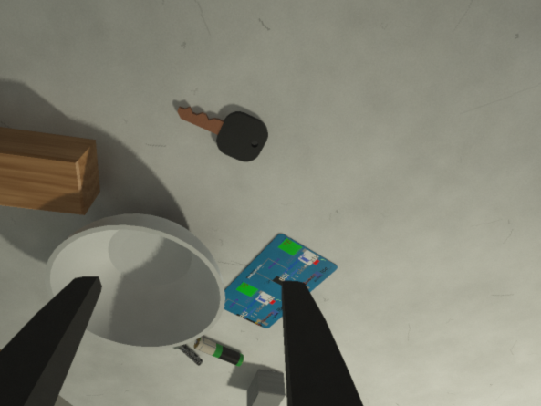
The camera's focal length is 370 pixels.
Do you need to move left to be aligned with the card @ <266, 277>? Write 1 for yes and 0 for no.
0

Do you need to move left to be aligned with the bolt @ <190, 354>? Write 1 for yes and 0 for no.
1

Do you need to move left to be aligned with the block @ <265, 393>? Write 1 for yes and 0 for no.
0

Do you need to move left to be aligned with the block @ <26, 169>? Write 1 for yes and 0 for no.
1

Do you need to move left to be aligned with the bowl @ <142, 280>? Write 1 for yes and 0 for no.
1

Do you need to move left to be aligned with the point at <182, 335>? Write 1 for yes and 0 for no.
1

